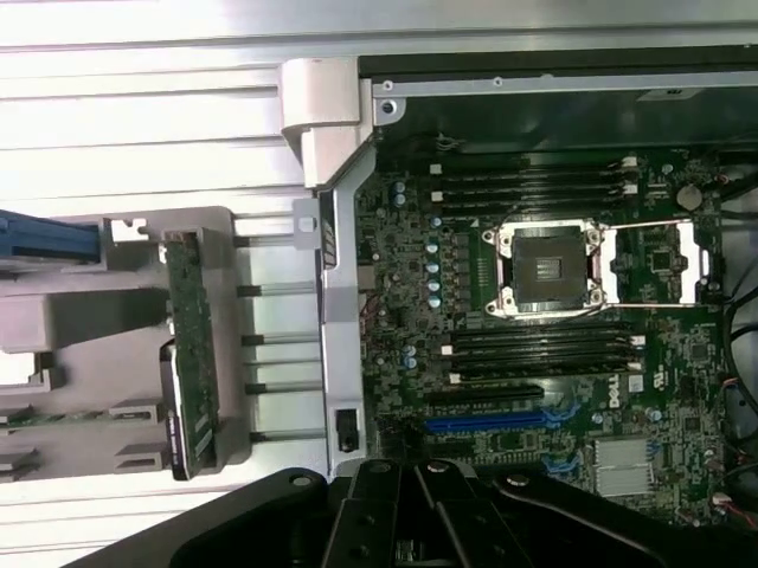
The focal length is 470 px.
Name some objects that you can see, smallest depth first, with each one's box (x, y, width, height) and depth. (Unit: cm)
- blue plastic part: [0, 209, 101, 54]; 25.8 cm
- green RAM module: [160, 232, 59, 248]; 30.5 cm
- blue plastic part: [424, 404, 156, 29]; 36.0 cm
- blue plastic part: [542, 454, 38, 21]; 36.1 cm
- green computer motherboard: [356, 149, 368, 375]; 36.8 cm

